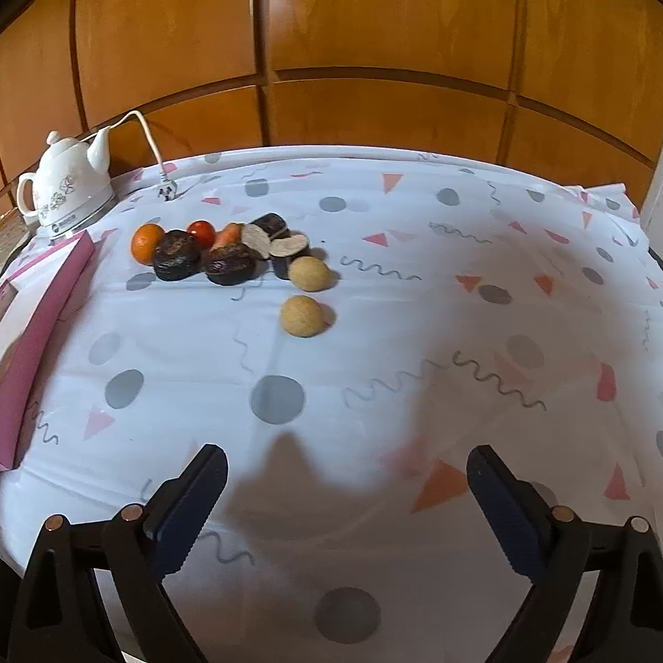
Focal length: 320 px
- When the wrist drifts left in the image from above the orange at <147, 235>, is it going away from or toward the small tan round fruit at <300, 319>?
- Away from.
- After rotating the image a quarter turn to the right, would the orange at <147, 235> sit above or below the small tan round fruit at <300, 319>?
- Above.
